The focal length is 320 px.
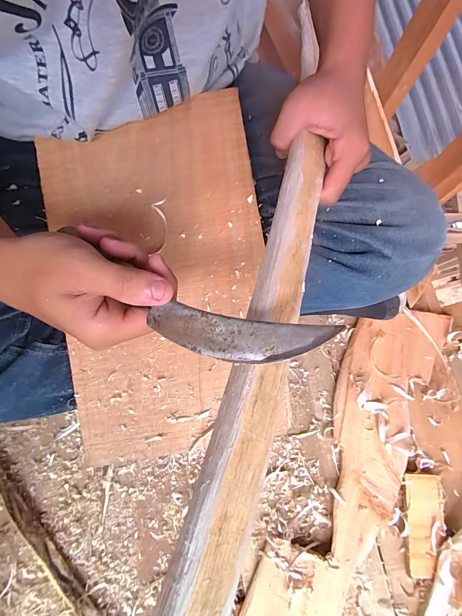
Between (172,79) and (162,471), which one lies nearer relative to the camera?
(172,79)

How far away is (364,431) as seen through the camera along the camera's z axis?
430mm

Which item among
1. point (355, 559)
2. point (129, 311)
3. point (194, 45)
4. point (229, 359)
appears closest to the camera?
point (229, 359)

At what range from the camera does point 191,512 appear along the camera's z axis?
0.429 ft

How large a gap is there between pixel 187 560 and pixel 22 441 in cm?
41.3

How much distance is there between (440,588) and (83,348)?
495 mm

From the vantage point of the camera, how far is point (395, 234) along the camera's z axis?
0.266 metres

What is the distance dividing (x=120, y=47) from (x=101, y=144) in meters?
0.099

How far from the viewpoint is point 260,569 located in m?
0.391

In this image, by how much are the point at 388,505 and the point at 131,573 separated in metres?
0.336

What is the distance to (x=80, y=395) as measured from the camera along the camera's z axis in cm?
29.7

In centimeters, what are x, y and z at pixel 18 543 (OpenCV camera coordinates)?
(-26.7, 29.5, 39.7)

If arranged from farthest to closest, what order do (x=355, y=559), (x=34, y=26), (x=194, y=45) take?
(x=355, y=559)
(x=194, y=45)
(x=34, y=26)

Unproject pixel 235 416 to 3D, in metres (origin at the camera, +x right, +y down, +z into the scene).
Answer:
(0.002, 0.050, 0.147)

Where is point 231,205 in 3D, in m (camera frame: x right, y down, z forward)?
(0.000, -0.095, 0.293)

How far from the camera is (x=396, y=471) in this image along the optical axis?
0.416 metres

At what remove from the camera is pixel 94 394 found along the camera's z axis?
0.297m

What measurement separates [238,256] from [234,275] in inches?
0.71

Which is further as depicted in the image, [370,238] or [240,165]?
[240,165]

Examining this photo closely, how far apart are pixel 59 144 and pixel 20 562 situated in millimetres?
493

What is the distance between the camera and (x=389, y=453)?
422 millimetres

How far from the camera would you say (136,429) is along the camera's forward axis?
292mm

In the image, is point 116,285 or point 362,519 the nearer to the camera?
point 116,285
